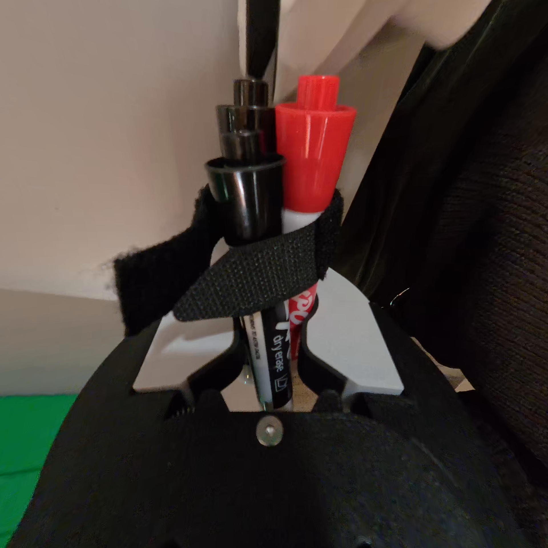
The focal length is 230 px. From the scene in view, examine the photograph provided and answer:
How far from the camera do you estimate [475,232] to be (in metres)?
0.186

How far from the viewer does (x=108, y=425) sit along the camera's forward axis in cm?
5.4

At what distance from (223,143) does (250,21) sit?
47 millimetres

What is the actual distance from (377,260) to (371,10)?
0.234 m

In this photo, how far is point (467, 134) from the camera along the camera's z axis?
0.195m

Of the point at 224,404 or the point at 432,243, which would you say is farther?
the point at 432,243

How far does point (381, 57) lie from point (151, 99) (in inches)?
4.59

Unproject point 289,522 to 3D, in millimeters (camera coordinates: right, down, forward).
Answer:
(3, 42, 38)

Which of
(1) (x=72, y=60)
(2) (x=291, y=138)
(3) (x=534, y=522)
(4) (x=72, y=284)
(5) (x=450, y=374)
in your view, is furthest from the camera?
(5) (x=450, y=374)

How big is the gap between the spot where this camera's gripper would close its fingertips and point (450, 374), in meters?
0.266

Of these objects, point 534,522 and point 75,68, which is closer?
point 75,68

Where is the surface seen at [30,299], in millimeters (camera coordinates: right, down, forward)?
(-140, 15, 132)

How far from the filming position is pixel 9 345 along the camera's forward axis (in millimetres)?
142

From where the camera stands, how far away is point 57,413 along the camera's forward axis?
0.518ft

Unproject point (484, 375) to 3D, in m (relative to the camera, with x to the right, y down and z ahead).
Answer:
(0.173, 0.083, 0.189)

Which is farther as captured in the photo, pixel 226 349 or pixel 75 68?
pixel 75 68

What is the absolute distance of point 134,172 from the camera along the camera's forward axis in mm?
116

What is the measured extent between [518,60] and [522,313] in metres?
0.191

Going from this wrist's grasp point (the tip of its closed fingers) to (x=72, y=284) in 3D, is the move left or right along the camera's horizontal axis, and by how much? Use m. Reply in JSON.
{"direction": "left", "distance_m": 0.116}

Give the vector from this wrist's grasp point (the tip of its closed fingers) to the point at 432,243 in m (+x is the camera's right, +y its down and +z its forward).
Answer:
(0.153, -0.020, 0.075)

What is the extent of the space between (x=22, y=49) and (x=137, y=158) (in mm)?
48

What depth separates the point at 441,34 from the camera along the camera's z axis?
0.067 m

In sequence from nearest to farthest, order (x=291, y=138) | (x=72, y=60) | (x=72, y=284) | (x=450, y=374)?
(x=291, y=138) → (x=72, y=60) → (x=72, y=284) → (x=450, y=374)

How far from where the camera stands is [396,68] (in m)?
0.123

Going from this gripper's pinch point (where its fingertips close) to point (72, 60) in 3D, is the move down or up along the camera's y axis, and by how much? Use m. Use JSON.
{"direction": "up", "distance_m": 0.077}

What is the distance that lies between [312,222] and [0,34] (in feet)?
0.448

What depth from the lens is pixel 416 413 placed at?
5.7 cm
